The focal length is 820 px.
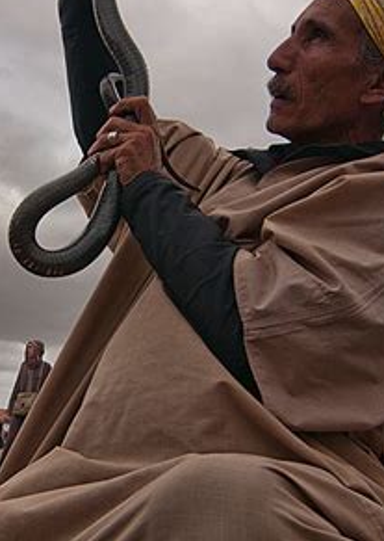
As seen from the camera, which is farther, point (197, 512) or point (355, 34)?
point (355, 34)

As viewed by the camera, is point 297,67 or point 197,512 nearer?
point 197,512

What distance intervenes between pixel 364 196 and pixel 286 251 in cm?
19

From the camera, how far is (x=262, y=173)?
1.80 m

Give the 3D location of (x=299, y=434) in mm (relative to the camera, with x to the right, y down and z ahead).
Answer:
(173, 266, 1361)

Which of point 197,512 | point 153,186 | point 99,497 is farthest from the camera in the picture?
point 153,186

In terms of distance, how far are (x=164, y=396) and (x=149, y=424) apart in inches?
2.1

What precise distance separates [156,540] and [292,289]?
0.46 metres

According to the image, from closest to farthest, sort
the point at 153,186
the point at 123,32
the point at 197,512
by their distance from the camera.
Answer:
the point at 197,512, the point at 153,186, the point at 123,32

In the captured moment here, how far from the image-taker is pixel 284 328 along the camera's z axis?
1.32 meters

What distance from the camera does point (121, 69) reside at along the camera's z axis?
1813 mm

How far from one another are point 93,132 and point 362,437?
0.97m

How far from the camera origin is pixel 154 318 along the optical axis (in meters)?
1.51

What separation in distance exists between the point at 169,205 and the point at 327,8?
60 cm

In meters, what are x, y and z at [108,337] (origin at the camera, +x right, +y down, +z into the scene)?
(-0.18, 0.14, 1.71)

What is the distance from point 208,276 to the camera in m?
1.41

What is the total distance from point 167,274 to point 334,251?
0.29m

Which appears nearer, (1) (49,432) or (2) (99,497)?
(2) (99,497)

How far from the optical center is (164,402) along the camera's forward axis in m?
1.40

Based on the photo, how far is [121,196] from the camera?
5.21 feet

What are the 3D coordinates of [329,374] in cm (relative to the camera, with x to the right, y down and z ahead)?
(22, 17, 134)

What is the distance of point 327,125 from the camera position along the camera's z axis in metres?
1.77

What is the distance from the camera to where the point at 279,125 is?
1.78m
